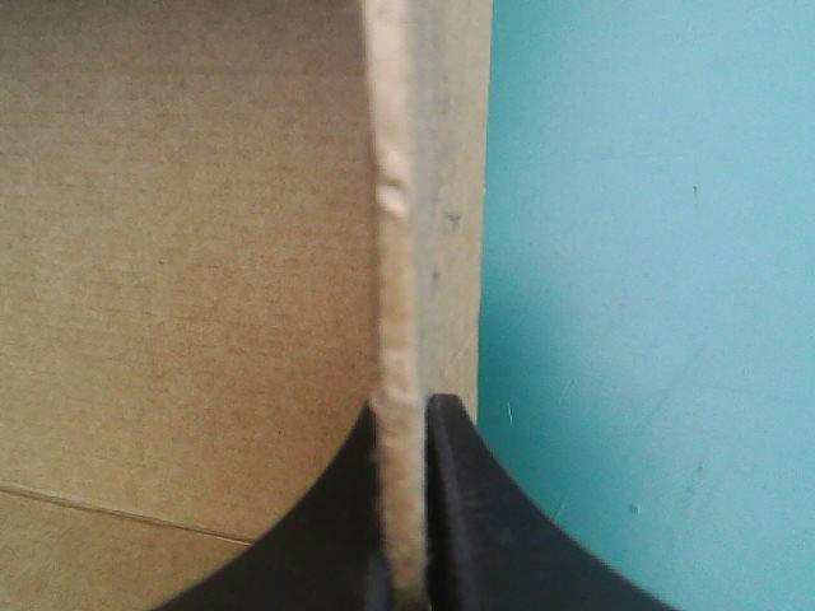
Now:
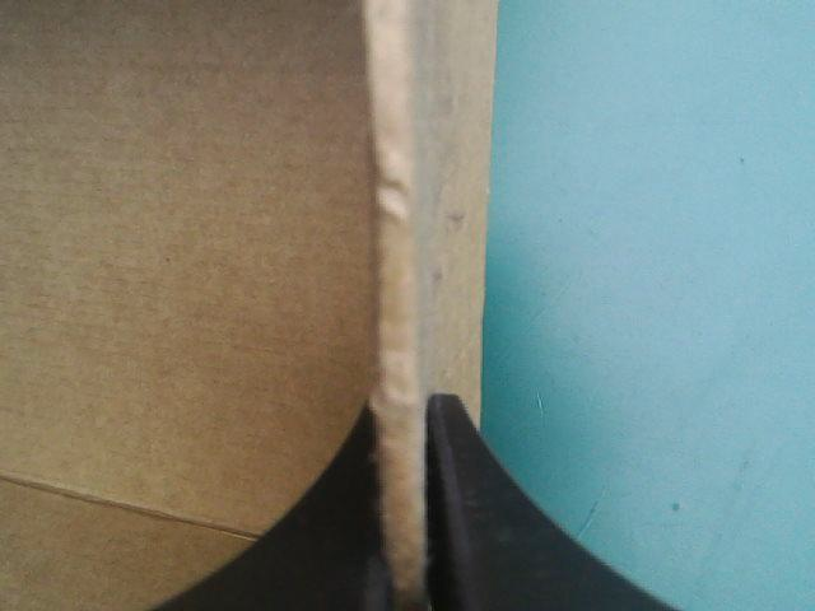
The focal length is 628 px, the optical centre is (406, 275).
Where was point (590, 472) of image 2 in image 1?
[555, 475]
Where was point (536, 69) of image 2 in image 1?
[512, 109]
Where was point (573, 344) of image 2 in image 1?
[542, 356]
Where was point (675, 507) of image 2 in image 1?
[633, 509]
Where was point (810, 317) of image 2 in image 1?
[758, 332]
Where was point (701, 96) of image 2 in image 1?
[658, 132]
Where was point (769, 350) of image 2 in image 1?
[720, 363]
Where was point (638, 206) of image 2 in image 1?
[602, 231]
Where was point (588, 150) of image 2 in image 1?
[557, 181]
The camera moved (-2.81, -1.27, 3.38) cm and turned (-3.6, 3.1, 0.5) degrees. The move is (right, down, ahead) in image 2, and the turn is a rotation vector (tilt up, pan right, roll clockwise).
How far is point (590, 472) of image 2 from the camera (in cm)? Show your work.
Match in image 1: (555, 475)
Lens distortion: small
Without the rotation = (555, 475) rotated by (3.6, -3.1, -0.5) degrees = (519, 429)
Disparity in x = 519 - 590 = -71 px
Pixels from centre = 519 - 406 = 113 px
Depth = (focal length * move right - pixels from centre * move ahead) / disparity = (628 * (-2.81) - 113 * 3.38) / (-71) = (-1764.68 - 381.94) / (-71) = -2146.62 / (-71) = 30.2 cm
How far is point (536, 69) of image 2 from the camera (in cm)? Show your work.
Match in image 1: (512, 109)
Lens distortion: small
Without the rotation = (512, 109) rotated by (3.6, -3.1, -0.5) degrees = (477, 67)
Disparity in x = 477 - 536 = -59 px
Pixels from centre = 477 - 406 = 71 px
Depth = (focal length * move right - pixels from centre * move ahead) / disparity = (628 * (-2.81) - 71 * 3.38) / (-59) = (-1764.68 - 239.98) / (-59) = -2004.66 / (-59) = 34.0 cm
